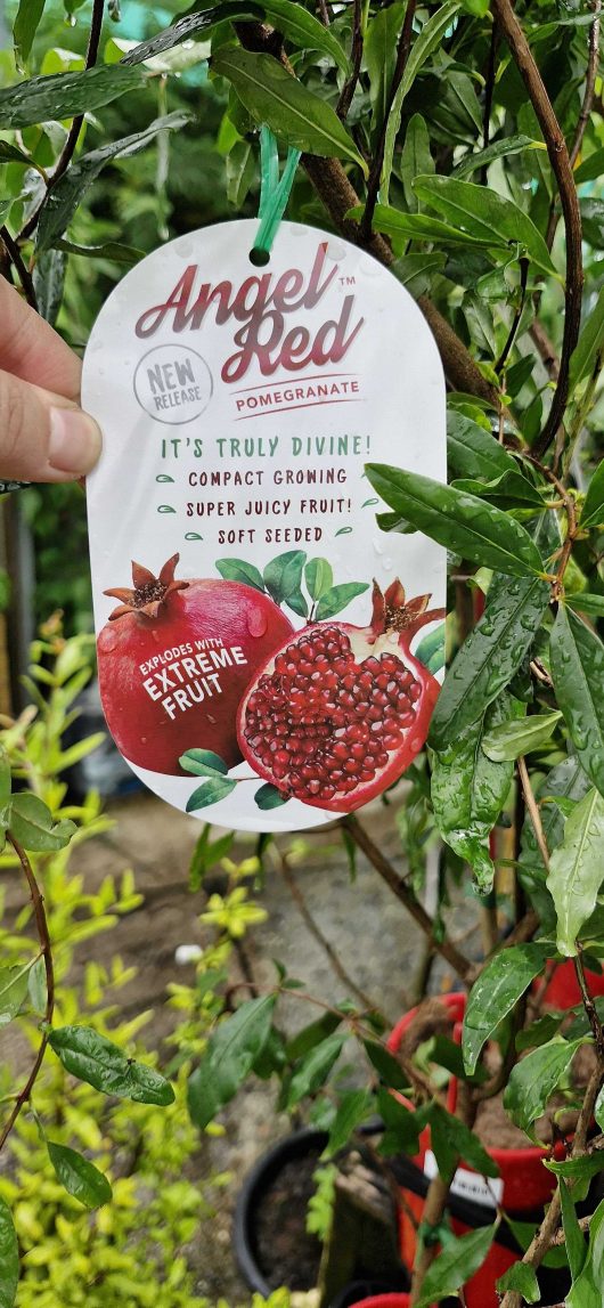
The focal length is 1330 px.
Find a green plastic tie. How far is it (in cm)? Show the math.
Position in the image: (272, 193)
Opposite edges: (263, 263), (269, 128)
Span in pixels = √((269 - 263)² + (263 - 128)²) = 135 px
Actual span ≈ 3.1 cm
Depth = focal length × actual span / span in pixels = 1330 × 3.1 / 135 = 30.5 cm
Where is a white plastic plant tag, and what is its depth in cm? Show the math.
Position in the image: (266, 525)
Opposite edges: (250, 221), (271, 828)
Span in pixels = √((271 - 250)² + (828 - 221)²) = 607 px
Actual span ≈ 14.1 cm
Depth = focal length × actual span / span in pixels = 1330 × 14.1 / 607 = 30.9 cm
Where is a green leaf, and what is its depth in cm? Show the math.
Position in the image: (458, 521)
Opposite edges: (365, 469), (541, 567)
Span in pixels = √((541 - 365)² + (567 - 469)²) = 201 px
Actual span ≈ 3.9 cm
Depth = focal length × actual span / span in pixels = 1330 × 3.9 / 201 = 25.8 cm
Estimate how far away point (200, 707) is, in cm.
31.5
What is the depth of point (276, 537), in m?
0.309
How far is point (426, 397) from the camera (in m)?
0.298
